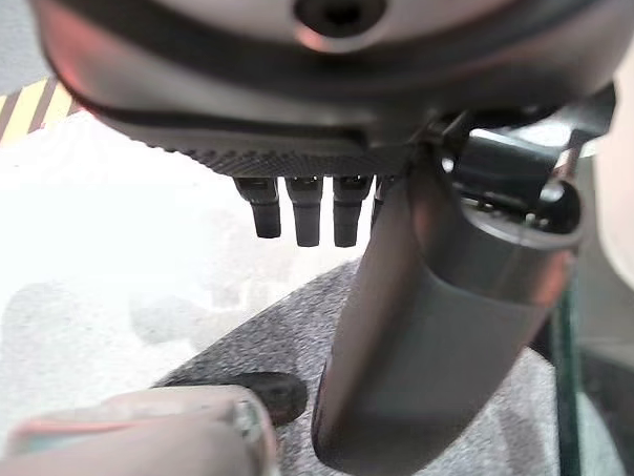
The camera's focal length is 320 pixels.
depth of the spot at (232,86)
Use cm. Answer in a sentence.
The z-distance from the camera to the spot at (232,86) is 5.3 cm.
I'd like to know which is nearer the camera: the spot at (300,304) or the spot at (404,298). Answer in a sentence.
Between the spot at (300,304) and the spot at (404,298), the one closer to the camera is the spot at (404,298).
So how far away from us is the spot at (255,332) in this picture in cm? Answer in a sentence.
The spot at (255,332) appears at a camera distance of 49.6 cm.
